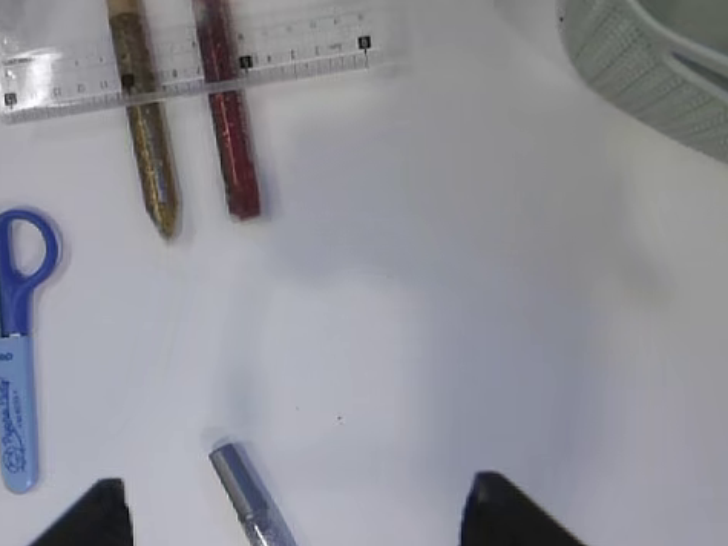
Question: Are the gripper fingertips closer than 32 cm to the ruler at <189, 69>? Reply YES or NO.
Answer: YES

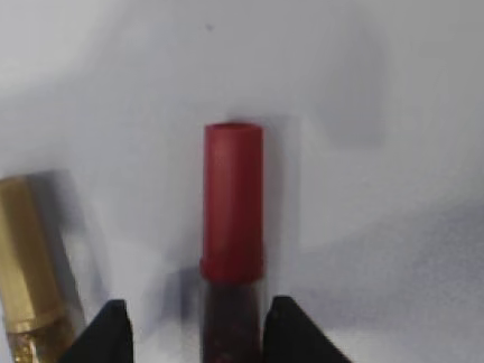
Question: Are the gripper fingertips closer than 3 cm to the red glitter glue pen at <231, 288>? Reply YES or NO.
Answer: YES

